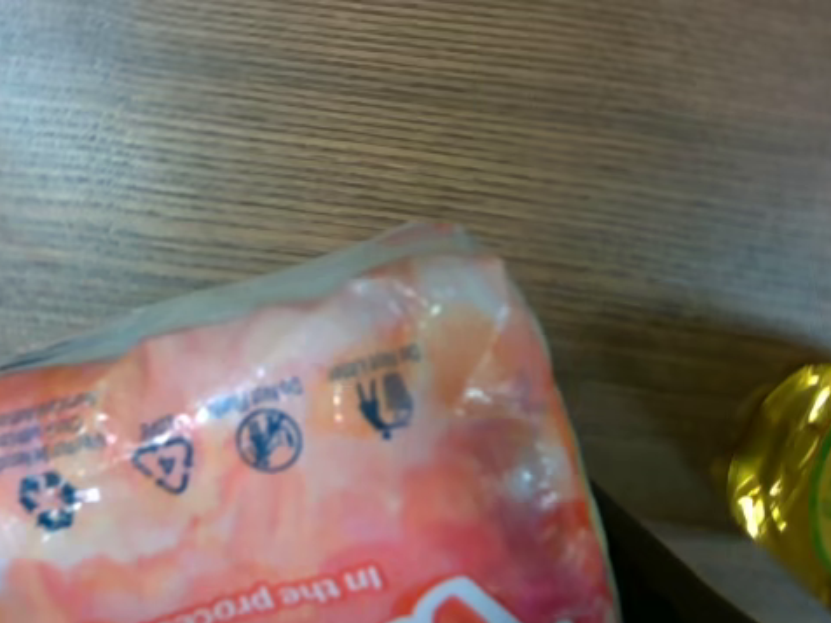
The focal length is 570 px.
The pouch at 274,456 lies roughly 4.4 centimetres from the fingertips.
